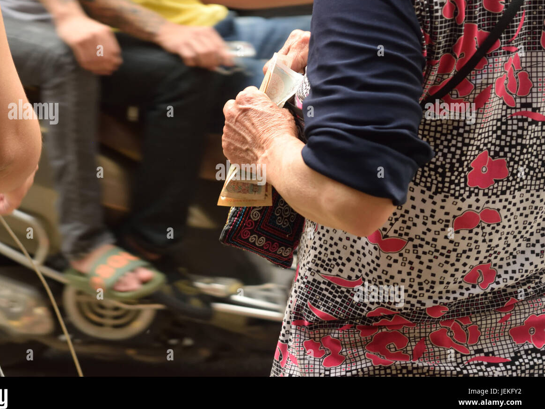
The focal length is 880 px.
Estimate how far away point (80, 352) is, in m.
1.928
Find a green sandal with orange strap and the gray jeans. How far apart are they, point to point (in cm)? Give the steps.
Green sandal with orange strap: pixel (112, 273), depth ≈ 185.8 cm
Gray jeans: pixel (68, 130), depth ≈ 178.6 cm
Difference in the image plane ≈ 30.8 cm
Depth difference = 185.8 - 178.6 = 7.2 cm
Total distance = √(difference in the image plane² + depth difference²) = √(30.8² + 7.2²) = 31.6 cm
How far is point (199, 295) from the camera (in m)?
1.873
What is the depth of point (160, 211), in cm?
184.0
